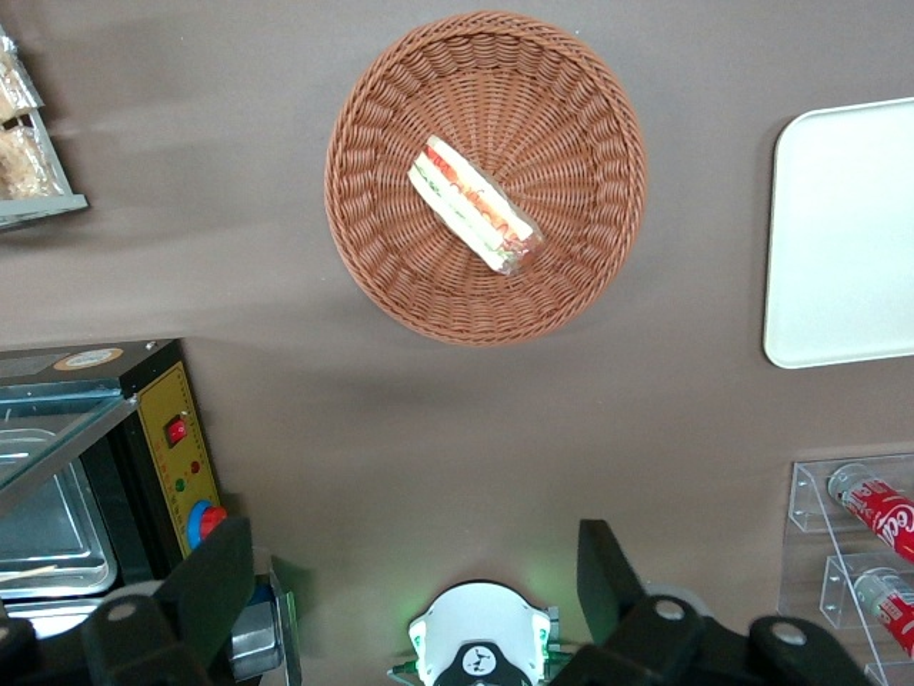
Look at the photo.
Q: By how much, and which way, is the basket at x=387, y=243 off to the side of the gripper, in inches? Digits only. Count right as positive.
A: -2.3
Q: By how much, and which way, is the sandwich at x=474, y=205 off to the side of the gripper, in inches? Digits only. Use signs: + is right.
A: 1.0
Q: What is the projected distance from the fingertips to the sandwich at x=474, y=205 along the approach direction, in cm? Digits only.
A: 32.8
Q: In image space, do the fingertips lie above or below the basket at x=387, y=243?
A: below
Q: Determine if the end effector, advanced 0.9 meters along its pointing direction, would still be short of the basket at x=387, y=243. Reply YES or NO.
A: NO
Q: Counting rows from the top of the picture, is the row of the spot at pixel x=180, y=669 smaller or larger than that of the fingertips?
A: larger
